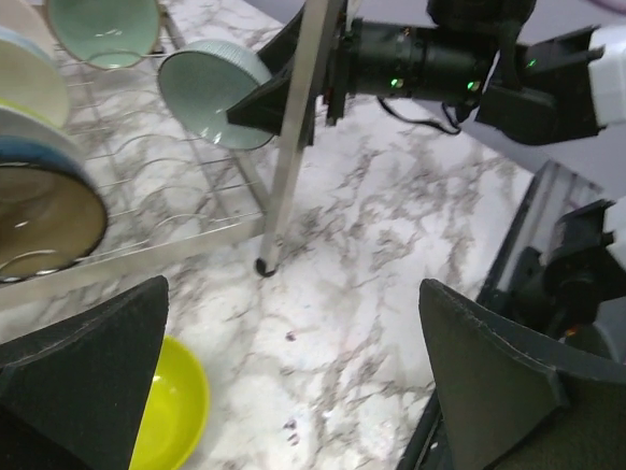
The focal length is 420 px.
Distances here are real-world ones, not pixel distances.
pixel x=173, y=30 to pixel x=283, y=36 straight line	26.5cm
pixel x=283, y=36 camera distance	37.1cm
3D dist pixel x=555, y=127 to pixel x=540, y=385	28.3cm
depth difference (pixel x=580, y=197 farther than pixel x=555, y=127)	33.6cm
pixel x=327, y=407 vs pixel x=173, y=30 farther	pixel x=173, y=30
